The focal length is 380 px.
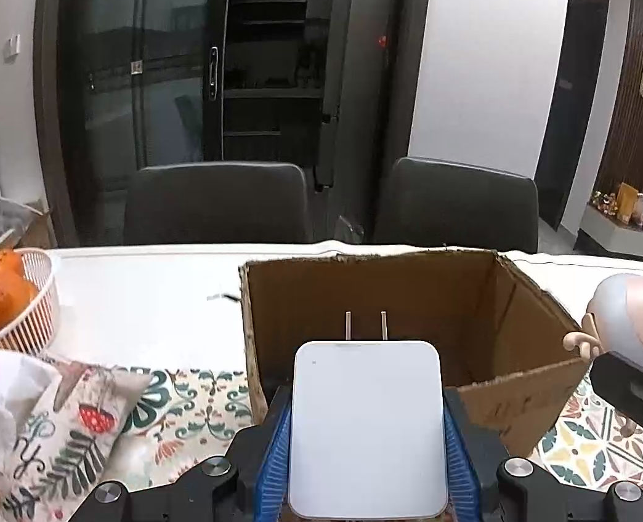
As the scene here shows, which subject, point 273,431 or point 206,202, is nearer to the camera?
point 273,431

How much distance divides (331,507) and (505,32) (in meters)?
1.573

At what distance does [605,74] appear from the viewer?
6.407 ft

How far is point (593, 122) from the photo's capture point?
7.165ft

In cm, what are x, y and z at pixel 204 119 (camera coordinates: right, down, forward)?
(-46.7, -56.2, 137.5)

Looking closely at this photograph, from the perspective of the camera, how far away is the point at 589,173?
2278mm

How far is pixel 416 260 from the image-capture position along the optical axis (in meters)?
0.313

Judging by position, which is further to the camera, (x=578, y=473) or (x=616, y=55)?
(x=616, y=55)

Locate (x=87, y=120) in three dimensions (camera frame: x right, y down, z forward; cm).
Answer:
(-102.3, -62.8, 133.6)

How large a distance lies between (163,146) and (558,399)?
159.5cm

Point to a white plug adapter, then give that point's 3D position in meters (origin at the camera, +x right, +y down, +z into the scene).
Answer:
(368,431), at (0.012, 0.046, 0.095)

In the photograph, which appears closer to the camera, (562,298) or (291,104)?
(562,298)

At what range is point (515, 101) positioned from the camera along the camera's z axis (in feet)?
4.183

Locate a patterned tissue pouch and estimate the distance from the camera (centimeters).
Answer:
(57,437), 22.9 centimeters

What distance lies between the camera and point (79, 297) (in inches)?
19.52

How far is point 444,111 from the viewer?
1.301 metres

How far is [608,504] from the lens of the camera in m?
0.048

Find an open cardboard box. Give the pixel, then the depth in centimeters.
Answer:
(501,314), 32.1 centimeters

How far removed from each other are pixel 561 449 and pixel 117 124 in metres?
1.736

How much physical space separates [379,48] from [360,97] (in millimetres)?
228
